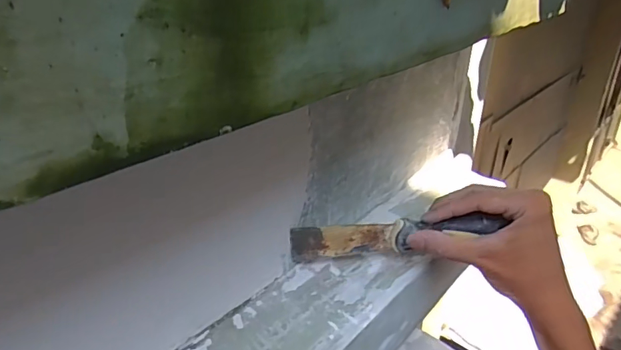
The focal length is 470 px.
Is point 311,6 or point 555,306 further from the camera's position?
point 555,306

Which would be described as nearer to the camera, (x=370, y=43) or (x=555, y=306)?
(x=370, y=43)

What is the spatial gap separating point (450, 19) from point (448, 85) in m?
0.30

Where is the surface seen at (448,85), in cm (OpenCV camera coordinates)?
(16.1, -10.5, 55.5)

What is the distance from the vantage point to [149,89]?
0.447 feet

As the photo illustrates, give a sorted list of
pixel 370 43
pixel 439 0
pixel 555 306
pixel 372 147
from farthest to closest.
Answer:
pixel 372 147
pixel 555 306
pixel 439 0
pixel 370 43

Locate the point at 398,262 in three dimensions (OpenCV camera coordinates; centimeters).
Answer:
(7.9, 7.9, 42.9)

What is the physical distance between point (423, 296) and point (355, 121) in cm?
17.4

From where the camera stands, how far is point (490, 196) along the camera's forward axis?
382 mm

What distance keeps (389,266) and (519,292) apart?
10.5 cm

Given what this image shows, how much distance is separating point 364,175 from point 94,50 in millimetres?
363

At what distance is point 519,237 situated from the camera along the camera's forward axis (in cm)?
37.5

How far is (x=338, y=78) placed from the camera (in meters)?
0.21

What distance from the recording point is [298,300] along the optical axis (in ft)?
1.25

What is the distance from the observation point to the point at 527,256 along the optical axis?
1.228 feet

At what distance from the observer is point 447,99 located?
1.869 ft

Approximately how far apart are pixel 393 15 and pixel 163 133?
0.429 ft

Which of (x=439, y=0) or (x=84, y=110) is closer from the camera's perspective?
(x=84, y=110)

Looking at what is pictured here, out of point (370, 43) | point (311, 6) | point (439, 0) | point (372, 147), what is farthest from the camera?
point (372, 147)

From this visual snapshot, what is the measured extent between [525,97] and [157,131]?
2.08m

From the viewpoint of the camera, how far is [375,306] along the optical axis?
0.38 metres

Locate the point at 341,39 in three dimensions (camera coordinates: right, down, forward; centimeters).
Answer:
(1.3, -5.7, 19.8)

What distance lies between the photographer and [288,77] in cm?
18.0
